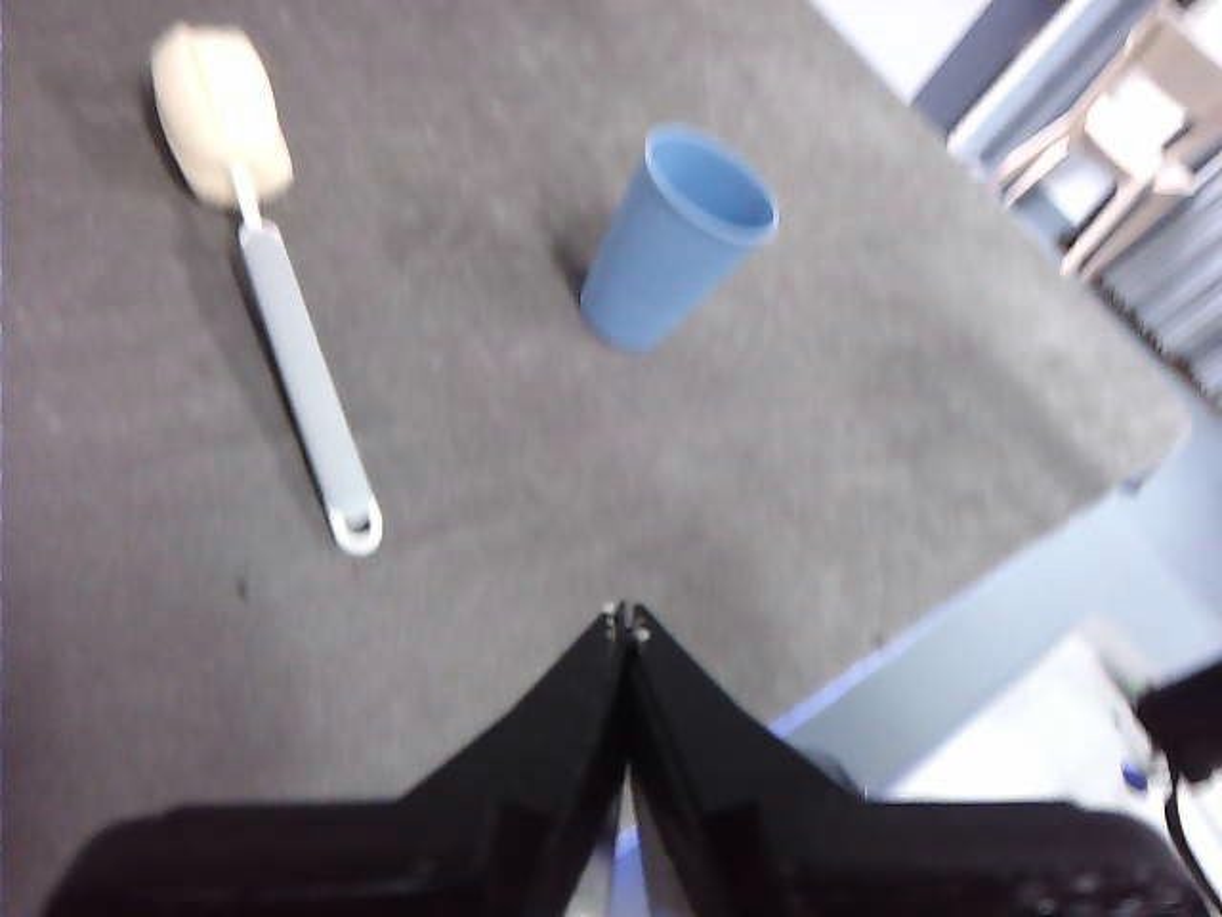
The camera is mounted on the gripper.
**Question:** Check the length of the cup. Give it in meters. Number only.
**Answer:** 0.127

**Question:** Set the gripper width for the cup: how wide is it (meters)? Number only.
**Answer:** 0.069

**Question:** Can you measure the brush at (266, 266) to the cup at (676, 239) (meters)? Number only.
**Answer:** 0.197

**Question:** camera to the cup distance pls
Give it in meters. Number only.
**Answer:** 0.445

